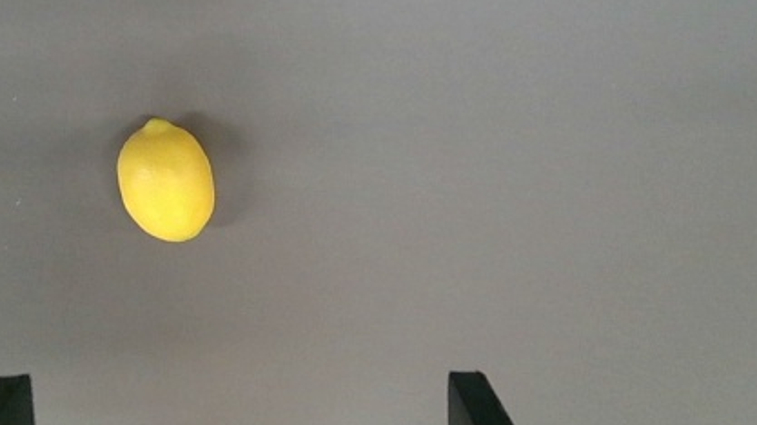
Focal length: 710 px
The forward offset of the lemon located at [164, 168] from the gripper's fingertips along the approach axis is 0.324 m.
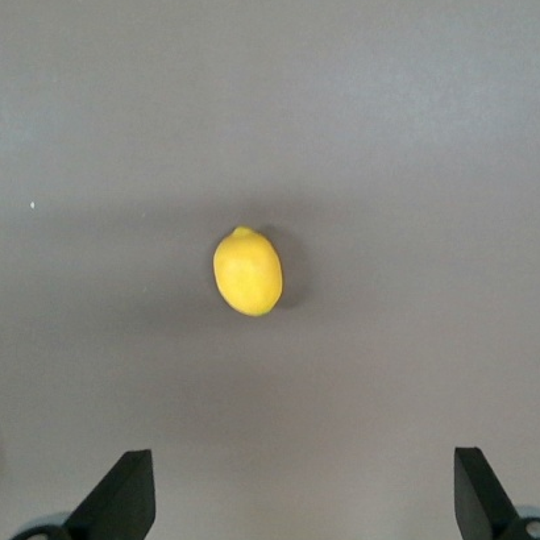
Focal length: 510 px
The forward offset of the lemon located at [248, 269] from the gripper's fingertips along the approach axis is 0.340 m.
